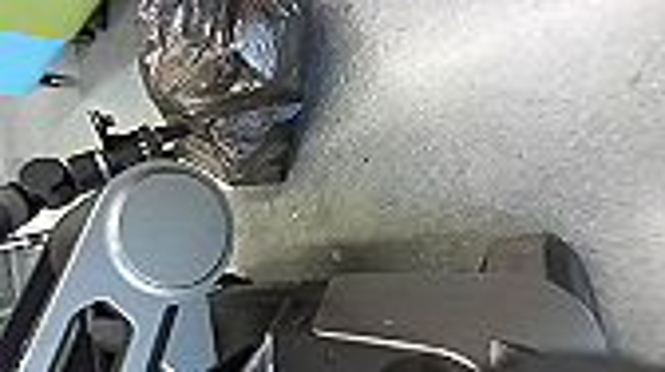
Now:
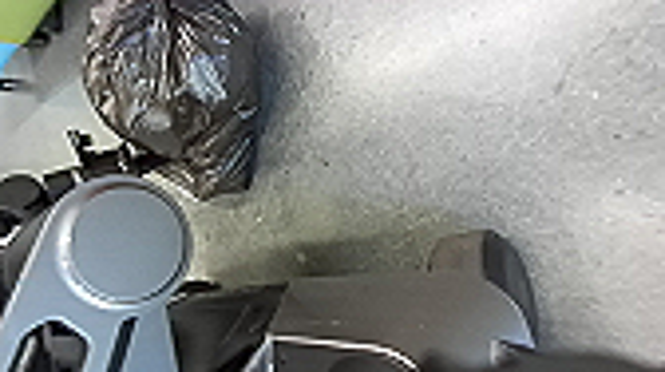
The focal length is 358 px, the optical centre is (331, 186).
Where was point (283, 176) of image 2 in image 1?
[321, 172]
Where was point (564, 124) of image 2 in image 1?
[639, 120]
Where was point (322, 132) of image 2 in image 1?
[365, 128]
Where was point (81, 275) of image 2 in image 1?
[128, 257]
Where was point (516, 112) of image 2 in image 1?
[583, 107]
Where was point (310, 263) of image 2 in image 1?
[346, 262]
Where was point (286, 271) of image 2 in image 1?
[322, 269]
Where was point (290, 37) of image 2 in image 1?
[334, 30]
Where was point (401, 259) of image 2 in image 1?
[446, 262]
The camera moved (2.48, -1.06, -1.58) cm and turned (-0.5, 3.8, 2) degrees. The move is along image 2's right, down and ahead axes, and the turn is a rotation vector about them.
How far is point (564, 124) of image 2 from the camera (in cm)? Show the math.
Same point in image 1: (639, 120)
Lens distortion: small
Without the rotation = (639, 120) rotated by (0.5, -3.8, -2) degrees = (598, 110)
Disparity in x = 598 - 564 = 34 px
Pixels from centre = 598 - 331 = 267 px
Depth = (focal length * move right - pixels from centre * move ahead) / disparity = (358 * 2.48 - 267 * (-1.58)) / 34 = (887.84 - (-421.86)) / 34 = 1309.7 / 34 = 38.5 cm
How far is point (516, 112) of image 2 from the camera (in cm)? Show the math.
Same point in image 1: (583, 107)
Lens distortion: small
Without the rotation = (583, 107) rotated by (0.5, -3.8, -2) degrees = (547, 99)
Disparity in x = 547 - 516 = 31 px
Pixels from centre = 547 - 331 = 216 px
Depth = (focal length * move right - pixels from centre * move ahead) / disparity = (358 * 2.48 - 216 * (-1.58)) / 31 = (887.84 - (-341.28)) / 31 = 1229.12 / 31 = 39.6 cm
